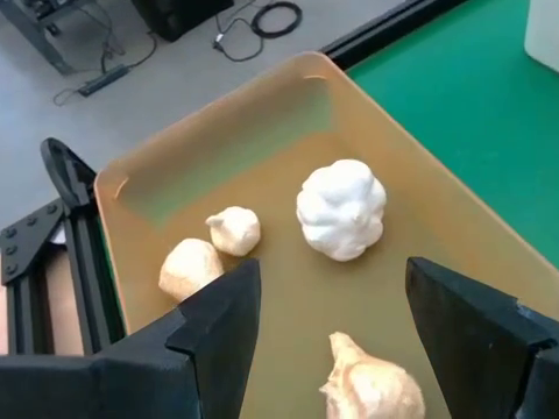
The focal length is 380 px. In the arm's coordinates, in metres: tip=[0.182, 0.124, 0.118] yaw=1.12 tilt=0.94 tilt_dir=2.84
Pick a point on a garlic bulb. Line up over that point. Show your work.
Garlic bulb: pixel (341, 199)
Where the gripper would land: (357, 357)
Error right in the image ≈ 0.001 m
Error up in the image ≈ 0.084 m
Image right, in the arm's axes = (cos(yaw), sin(yaw)) = (cos(1.12), sin(1.12)) = (0.436, 0.900)
Image up, in the arm's axes = (-sin(yaw), cos(yaw)) = (-0.900, 0.436)
Move = error right × image right + error up × image up = 0.001 × (0.436, 0.900) + 0.084 × (-0.900, 0.436) = (-0.075, 0.038) m
New position = tip + move = (0.182, 0.124) + (-0.075, 0.038) = (0.107, 0.162) m
Length of the move = √((-0.075)² + 0.038²) = 0.084 m
Lined up already (within 0.02 m)? 0.084 ≥ 0.02, so no
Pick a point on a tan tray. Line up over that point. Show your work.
Tan tray: pixel (235, 157)
Where the gripper would land: (357, 357)
Error right in the image ≈ -0.084 m
Error up in the image ≈ 0.162 m
Image right, in the arm's axes = (cos(yaw), sin(yaw)) = (cos(1.12), sin(1.12)) = (0.436, 0.900)
Image up, in the arm's axes = (-sin(yaw), cos(yaw)) = (-0.900, 0.436)
Move = error right × image right + error up × image up = -0.084 × (0.436, 0.900) + 0.162 × (-0.900, 0.436) = (-0.182, -0.005) m
New position = tip + move = (0.182, 0.124) + (-0.182, -0.005) = (0.000, 0.119) m
Length of the move = √((-0.182)² + (-0.005)²) = 0.182 m
Lined up already (within 0.02 m)? 0.182 ≥ 0.02, so no
